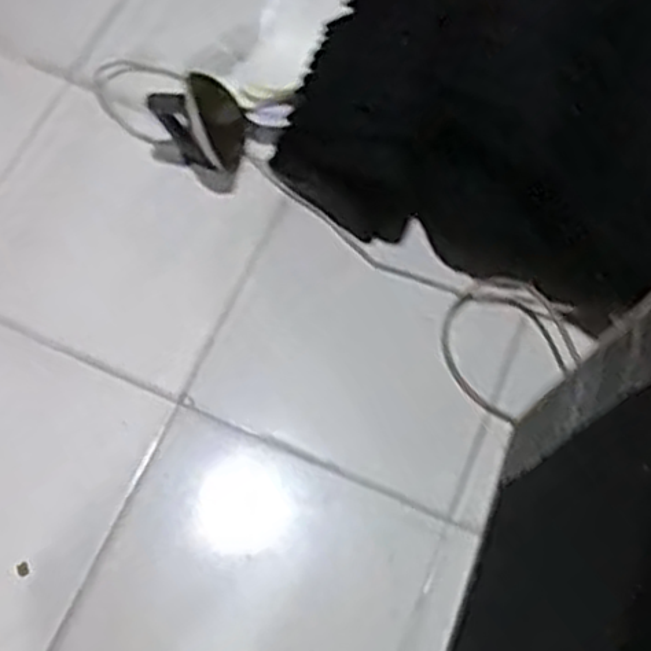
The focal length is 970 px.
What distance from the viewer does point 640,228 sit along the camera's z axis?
143.2 cm

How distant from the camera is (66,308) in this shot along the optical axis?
144.2 centimetres

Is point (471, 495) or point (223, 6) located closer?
point (471, 495)

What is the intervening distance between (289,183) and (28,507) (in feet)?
1.928

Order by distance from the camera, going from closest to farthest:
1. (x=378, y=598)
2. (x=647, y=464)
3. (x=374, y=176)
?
1. (x=647, y=464)
2. (x=378, y=598)
3. (x=374, y=176)

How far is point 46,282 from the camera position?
145.0cm

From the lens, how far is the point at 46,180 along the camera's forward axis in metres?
1.498

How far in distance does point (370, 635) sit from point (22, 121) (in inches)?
36.71

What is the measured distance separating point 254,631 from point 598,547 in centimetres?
46.1

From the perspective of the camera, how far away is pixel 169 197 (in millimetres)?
1488

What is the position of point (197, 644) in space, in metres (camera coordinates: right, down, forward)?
(-0.164, 0.408, 1.270)

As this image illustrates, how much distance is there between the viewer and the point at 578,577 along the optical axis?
1.087 meters

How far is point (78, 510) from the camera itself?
1326mm

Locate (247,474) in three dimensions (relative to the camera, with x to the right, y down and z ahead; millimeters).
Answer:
(-107, 205, 1357)

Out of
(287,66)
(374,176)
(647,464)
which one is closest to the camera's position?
(647,464)

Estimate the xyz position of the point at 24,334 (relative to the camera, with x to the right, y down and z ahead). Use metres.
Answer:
(-0.440, 0.012, 1.430)

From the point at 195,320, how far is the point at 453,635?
560 mm

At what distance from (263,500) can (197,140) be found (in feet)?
1.773

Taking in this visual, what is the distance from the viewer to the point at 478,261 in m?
1.484

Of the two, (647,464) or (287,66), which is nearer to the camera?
(647,464)

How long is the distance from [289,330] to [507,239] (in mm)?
357

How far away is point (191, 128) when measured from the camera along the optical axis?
1.430 metres

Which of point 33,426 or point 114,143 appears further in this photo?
point 114,143
